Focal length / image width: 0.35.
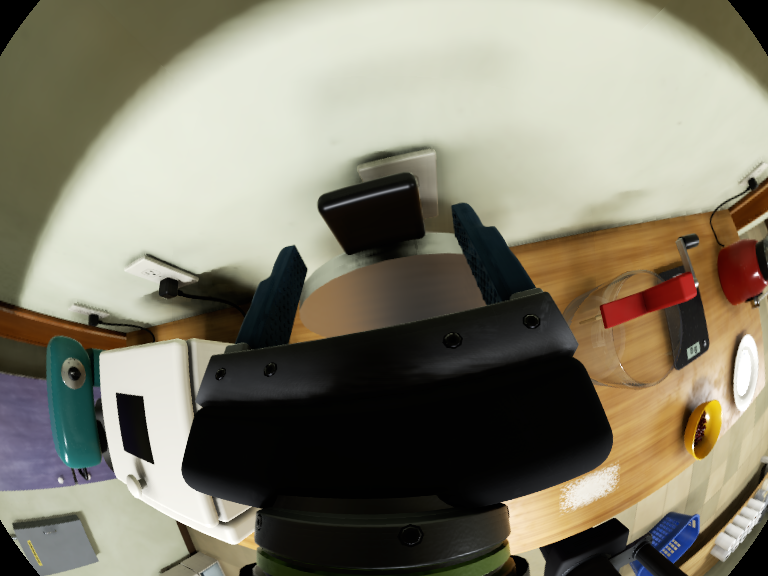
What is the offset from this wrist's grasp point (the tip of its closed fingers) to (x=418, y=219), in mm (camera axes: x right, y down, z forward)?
(27, -15, 14)

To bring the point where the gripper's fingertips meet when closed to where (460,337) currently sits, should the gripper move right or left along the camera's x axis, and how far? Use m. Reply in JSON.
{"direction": "right", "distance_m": 0.024}

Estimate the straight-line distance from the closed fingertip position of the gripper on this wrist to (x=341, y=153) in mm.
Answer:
105

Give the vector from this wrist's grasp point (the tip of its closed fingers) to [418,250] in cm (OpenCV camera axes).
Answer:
(2.9, 0.3, 2.8)

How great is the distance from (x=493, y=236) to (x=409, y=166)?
5.64 inches

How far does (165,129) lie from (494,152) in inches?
11.20

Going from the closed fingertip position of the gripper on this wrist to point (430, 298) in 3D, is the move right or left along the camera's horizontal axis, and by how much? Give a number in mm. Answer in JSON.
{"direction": "right", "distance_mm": 49}

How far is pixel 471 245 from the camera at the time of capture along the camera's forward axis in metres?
0.113

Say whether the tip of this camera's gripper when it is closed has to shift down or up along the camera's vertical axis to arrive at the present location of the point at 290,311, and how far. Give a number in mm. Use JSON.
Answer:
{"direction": "down", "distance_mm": 40}

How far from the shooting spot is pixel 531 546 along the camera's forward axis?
0.303 m

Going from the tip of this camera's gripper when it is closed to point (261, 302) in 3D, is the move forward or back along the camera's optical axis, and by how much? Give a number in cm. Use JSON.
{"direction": "back", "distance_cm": 3.5}

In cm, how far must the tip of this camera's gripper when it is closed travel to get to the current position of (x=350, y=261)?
4.3

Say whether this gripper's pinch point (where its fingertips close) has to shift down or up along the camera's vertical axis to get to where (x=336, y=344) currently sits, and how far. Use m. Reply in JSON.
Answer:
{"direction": "down", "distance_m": 0.044}

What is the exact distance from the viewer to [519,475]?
3.6 cm

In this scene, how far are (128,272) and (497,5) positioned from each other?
51.3cm

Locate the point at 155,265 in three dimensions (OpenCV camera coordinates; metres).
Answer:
(-0.323, -0.032, 0.286)

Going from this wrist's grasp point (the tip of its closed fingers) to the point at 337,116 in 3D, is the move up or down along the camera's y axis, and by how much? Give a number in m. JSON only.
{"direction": "up", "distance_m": 0.096}

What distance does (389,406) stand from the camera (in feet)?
0.177

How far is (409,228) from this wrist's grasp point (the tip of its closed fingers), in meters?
0.032

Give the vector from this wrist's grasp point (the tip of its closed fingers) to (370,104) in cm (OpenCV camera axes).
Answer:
(-0.4, -10.2, 1.0)
